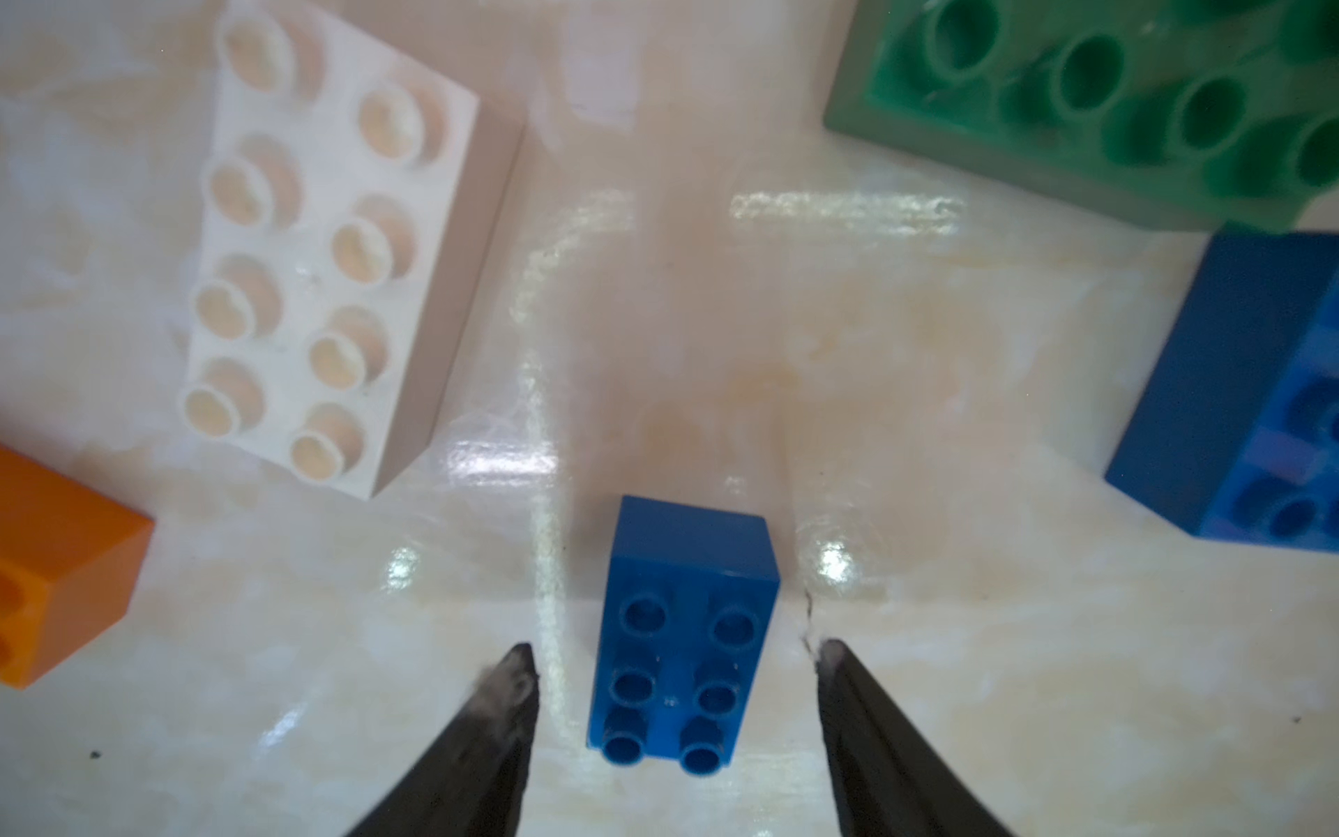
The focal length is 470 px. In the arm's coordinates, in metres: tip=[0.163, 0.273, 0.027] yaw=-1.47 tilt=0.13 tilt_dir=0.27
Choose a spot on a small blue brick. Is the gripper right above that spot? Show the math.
Small blue brick: pixel (684, 637)
Where the gripper would land: (670, 679)
Offset right in the picture ~ 0.003 m
Offset up in the picture ~ 0.017 m
Picture right, in the arm's axes = (cos(yaw), sin(yaw)) = (cos(-1.47), sin(-1.47)) = (0.101, -0.995)
Picture up, in the arm's axes = (-sin(yaw), cos(yaw)) = (0.995, 0.101)
Move = offset right * picture right + offset up * picture up = 0.003 * (0.101, -0.995) + 0.017 * (0.995, 0.101) = (0.017, -0.001) m
Target = tip + move = (0.163, 0.273) + (0.017, -0.001) = (0.180, 0.272) m
Length of the move = sqrt(0.017**2 + (-0.001)**2) = 0.017 m
Lined up (within 0.02 m)? 0.017 < 0.02, so yes
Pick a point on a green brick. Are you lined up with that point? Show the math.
Green brick: pixel (1130, 102)
Where the gripper would land: (670, 679)
Offset right in the picture ~ 0.061 m
Offset up in the picture ~ 0.095 m
Picture right, in the arm's axes = (cos(yaw), sin(yaw)) = (cos(-1.47), sin(-1.47)) = (0.101, -0.995)
Picture up, in the arm's axes = (-sin(yaw), cos(yaw)) = (0.995, 0.101)
Move = offset right * picture right + offset up * picture up = 0.061 * (0.101, -0.995) + 0.095 * (0.995, 0.101) = (0.101, -0.051) m
Target = tip + move = (0.163, 0.273) + (0.101, -0.051) = (0.264, 0.222) m
Length of the move = sqrt(0.101**2 + (-0.051)**2) = 0.113 m
Lined up (within 0.02 m)? 0.113 >= 0.02, so no
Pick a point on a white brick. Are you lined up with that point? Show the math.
White brick: pixel (326, 246)
Where the gripper would land: (670, 679)
Offset right in the picture ~ -0.048 m
Offset up in the picture ~ 0.078 m
Picture right, in the arm's axes = (cos(yaw), sin(yaw)) = (cos(-1.47), sin(-1.47)) = (0.101, -0.995)
Picture up, in the arm's axes = (-sin(yaw), cos(yaw)) = (0.995, 0.101)
Move = offset right * picture right + offset up * picture up = -0.048 * (0.101, -0.995) + 0.078 * (0.995, 0.101) = (0.073, 0.056) m
Target = tip + move = (0.163, 0.273) + (0.073, 0.056) = (0.236, 0.329) m
Length of the move = sqrt(0.073**2 + 0.056**2) = 0.092 m
Lined up (within 0.02 m)? 0.092 >= 0.02, so no
